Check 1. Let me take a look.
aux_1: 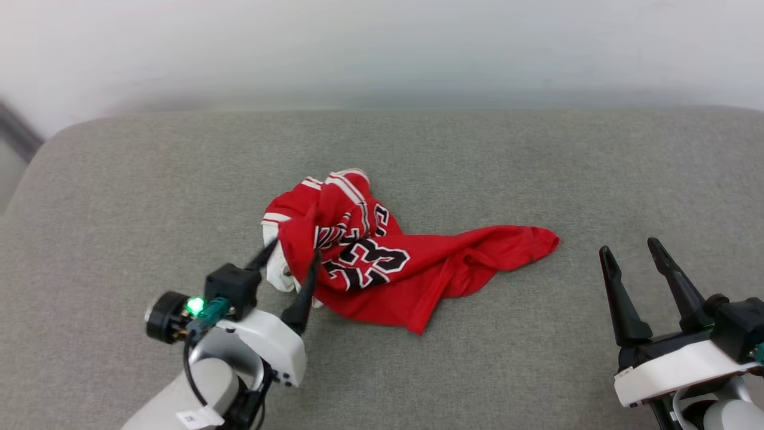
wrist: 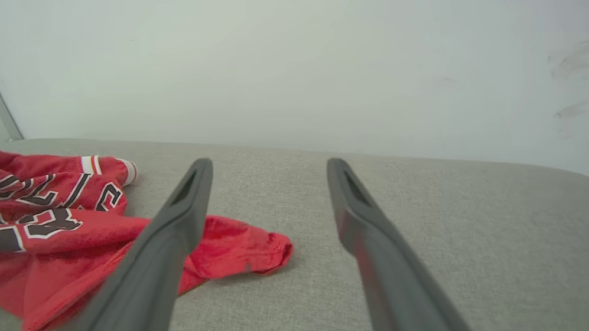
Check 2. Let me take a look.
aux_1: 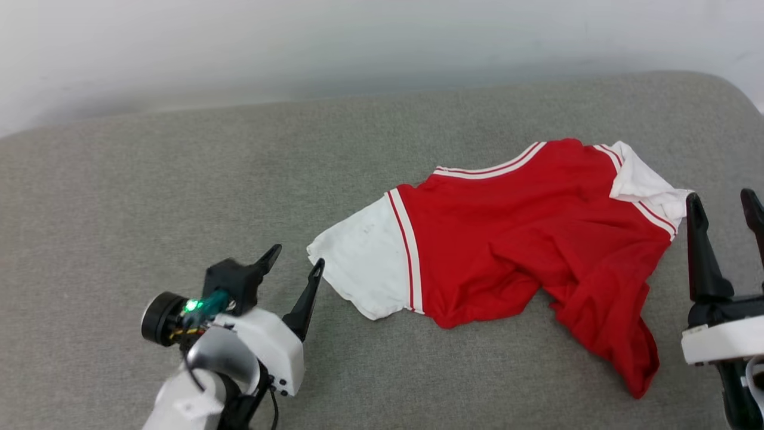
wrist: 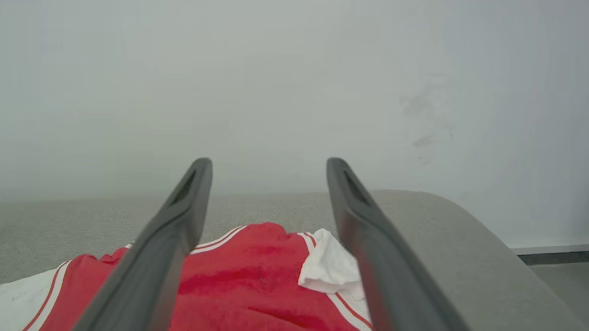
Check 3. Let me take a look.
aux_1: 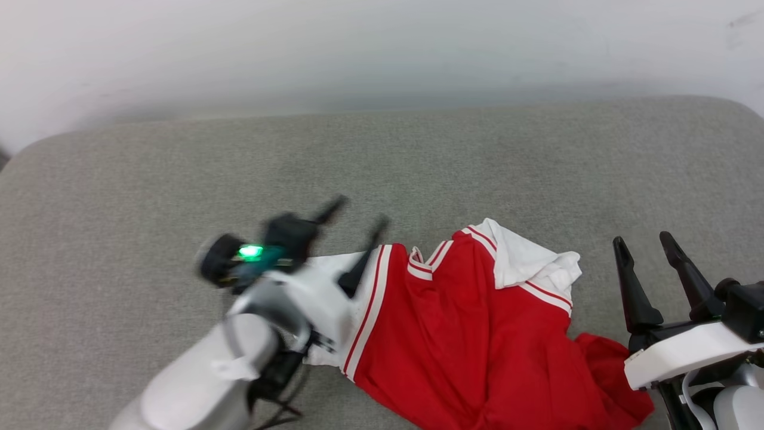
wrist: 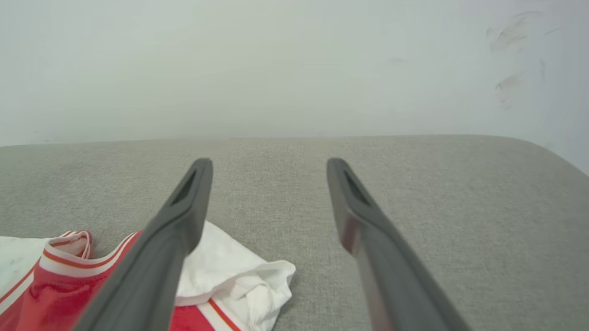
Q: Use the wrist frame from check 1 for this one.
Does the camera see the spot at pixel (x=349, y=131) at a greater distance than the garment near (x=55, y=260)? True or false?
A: true
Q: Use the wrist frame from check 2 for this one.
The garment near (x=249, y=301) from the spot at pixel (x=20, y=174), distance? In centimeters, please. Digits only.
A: 72.3
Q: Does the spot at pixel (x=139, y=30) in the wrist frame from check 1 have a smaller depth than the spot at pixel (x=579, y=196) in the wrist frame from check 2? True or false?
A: true
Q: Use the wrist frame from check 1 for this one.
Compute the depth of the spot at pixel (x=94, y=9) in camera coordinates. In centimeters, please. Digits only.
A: 56.2
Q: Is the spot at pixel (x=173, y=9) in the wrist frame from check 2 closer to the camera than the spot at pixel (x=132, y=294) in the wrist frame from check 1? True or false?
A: false
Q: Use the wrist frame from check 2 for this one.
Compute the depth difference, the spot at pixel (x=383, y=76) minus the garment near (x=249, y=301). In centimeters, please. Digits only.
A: 31.1
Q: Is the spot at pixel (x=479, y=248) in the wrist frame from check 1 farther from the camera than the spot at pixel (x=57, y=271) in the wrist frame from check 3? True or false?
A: true
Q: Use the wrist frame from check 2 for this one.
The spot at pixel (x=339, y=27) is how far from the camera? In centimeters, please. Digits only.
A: 52.9
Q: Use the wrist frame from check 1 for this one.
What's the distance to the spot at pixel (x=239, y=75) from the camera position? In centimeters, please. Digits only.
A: 58.8
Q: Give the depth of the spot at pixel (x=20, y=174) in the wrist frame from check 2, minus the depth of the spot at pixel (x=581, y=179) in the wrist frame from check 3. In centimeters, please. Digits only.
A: 26.2
